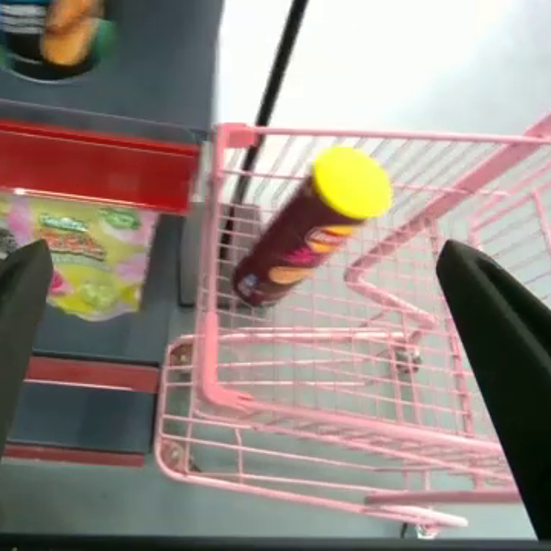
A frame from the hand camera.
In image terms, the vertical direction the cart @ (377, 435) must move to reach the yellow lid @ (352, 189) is up.
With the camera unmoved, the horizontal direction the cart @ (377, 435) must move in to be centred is left.
